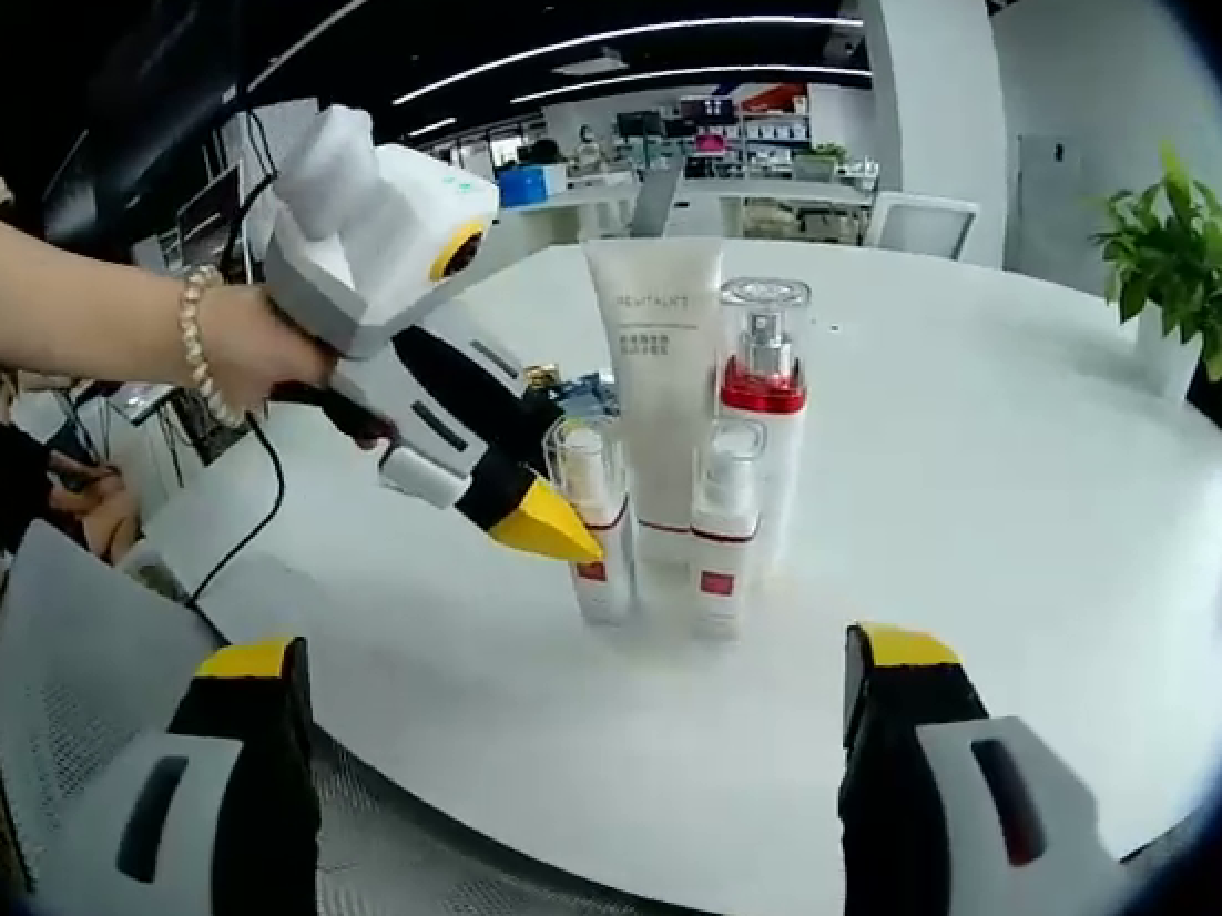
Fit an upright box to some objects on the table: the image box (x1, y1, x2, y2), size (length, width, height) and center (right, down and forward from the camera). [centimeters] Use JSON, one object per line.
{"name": "small white bottle", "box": [690, 419, 765, 639], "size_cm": [2.7, 2.4, 11.9], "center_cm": [5.1, 4.5, 20.3]}

